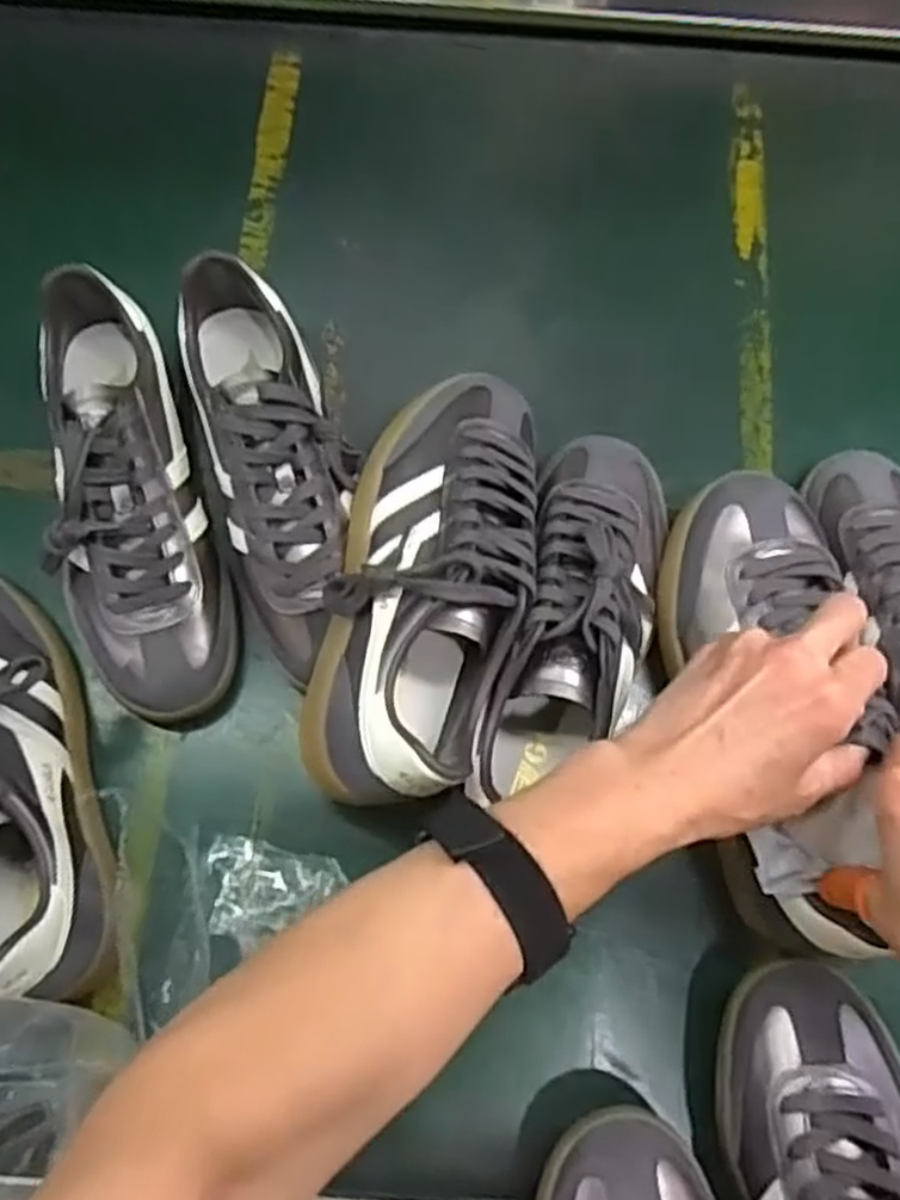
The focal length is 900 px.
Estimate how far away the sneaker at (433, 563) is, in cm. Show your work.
Opposite edges: (486, 374), (380, 806)
True size parallel to the image plane ≈ 24.2 cm
Size in the image = sqrt((486 - 380)^2 + (806 - 374)^2) = 445 px
Depth = focal length * true size / size in the image = 900 * 24.2 / 445 = 48.9 cm
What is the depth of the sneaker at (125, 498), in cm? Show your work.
Opposite edges: (47, 273), (184, 725)
True size parallel to the image plane ≈ 27.0 cm
Size in the image = sqrt((184 - 47)^2 + (725 - 273)^2) = 472 px
Depth = focal length * true size / size in the image = 900 * 27.0 / 472 = 51.5 cm
